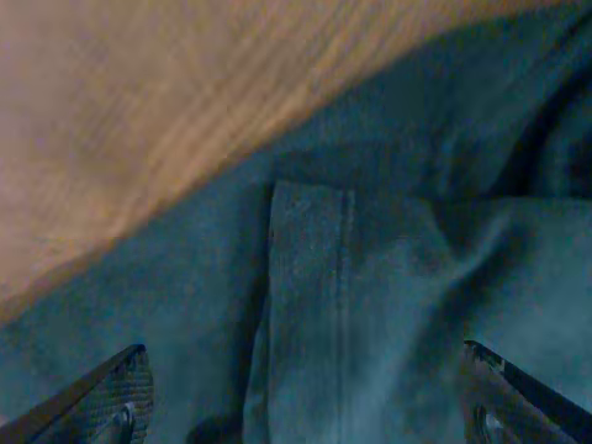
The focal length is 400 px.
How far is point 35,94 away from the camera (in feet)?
0.404

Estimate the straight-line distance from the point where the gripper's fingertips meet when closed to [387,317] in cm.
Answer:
3.6

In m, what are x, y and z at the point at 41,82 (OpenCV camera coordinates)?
(-0.077, -0.043, 0.123)

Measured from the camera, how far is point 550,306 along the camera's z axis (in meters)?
0.116

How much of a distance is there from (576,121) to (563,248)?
4.0 centimetres

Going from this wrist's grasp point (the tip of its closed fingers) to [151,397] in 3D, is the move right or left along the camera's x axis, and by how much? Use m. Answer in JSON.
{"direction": "left", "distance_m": 0.037}

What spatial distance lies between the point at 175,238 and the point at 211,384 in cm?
5.1

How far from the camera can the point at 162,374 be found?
0.441ft

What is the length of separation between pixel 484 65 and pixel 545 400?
0.101m

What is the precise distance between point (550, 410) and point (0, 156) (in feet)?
0.504

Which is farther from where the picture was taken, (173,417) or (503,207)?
(173,417)

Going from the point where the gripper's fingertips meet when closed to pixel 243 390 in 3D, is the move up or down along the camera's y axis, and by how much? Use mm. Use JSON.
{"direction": "down", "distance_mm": 22}

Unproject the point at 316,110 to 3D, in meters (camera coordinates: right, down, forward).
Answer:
(0.007, -0.036, 0.129)

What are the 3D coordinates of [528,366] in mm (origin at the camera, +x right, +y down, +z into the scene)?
(71, 45, 120)

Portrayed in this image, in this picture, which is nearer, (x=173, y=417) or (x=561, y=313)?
(x=561, y=313)

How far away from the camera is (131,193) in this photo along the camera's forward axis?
12.9 cm

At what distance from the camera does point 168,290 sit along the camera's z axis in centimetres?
13.0

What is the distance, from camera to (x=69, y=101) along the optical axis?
4.89 inches

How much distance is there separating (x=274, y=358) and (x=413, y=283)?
4.8cm

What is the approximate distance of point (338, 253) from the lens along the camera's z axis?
0.394 feet

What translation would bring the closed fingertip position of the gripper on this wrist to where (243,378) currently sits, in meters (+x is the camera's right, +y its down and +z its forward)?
(-0.019, 0.018, 0.038)

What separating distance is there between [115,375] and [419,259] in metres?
0.085

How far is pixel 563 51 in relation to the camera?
0.122m

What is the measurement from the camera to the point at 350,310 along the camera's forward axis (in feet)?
0.391
